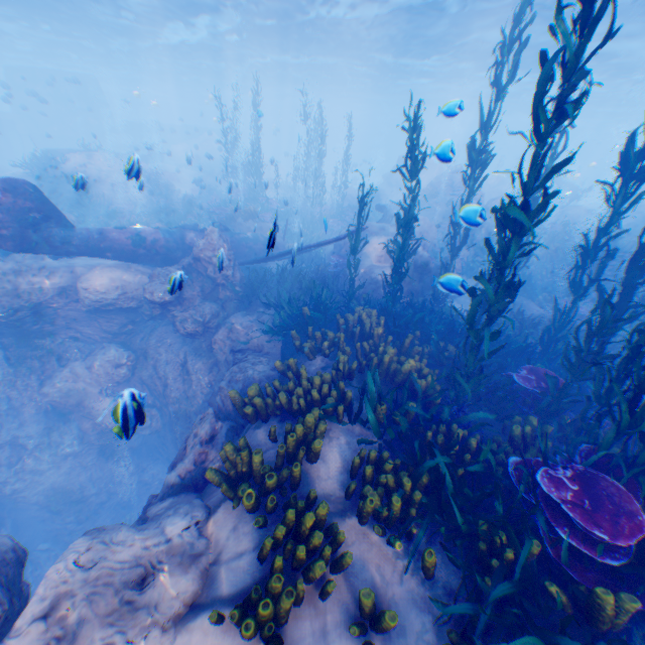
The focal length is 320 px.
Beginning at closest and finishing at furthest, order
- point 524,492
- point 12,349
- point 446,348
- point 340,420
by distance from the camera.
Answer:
point 524,492
point 340,420
point 446,348
point 12,349

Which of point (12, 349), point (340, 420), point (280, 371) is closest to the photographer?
point (340, 420)

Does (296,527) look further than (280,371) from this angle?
No

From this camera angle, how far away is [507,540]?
3.84 metres

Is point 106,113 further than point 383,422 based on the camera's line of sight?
Yes

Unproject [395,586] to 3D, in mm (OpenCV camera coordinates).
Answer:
(868, 3130, 3830)

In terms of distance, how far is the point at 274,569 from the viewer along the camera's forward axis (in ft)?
11.3

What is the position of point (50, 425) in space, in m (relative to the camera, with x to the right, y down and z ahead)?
(-9.22, 3.51, 10.95)

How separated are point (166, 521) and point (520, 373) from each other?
6.89m

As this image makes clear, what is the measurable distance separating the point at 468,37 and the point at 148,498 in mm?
31708

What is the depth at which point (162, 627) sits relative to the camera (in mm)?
3311

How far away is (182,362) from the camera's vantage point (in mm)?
10602

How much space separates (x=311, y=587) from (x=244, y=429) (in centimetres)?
304

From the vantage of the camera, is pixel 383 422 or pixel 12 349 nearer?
pixel 383 422

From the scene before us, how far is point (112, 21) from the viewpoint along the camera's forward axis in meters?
25.7

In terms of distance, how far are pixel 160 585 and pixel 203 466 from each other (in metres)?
2.34

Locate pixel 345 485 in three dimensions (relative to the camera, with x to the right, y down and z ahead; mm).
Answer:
(336, 2411, 4777)

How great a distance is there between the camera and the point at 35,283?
10164 mm

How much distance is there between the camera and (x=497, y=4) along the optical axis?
17.7m

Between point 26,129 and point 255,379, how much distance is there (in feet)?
166

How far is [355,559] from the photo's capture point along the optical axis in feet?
13.1

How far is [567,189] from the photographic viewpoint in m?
28.4

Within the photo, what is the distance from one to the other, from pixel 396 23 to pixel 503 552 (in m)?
28.7
